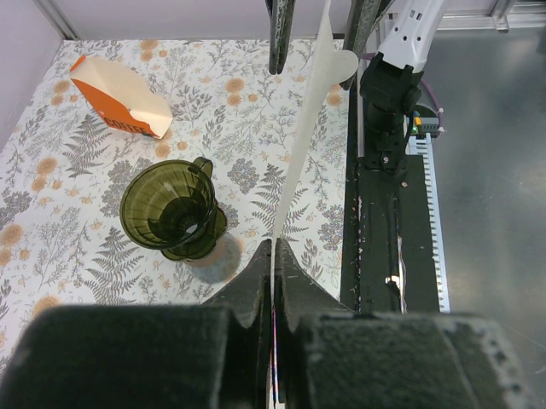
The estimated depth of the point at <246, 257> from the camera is 54 centimetres.
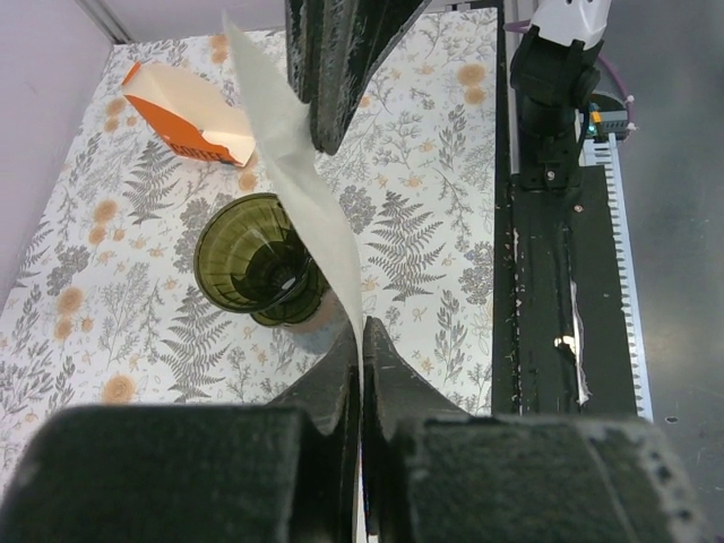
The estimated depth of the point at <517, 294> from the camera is 51 centimetres.
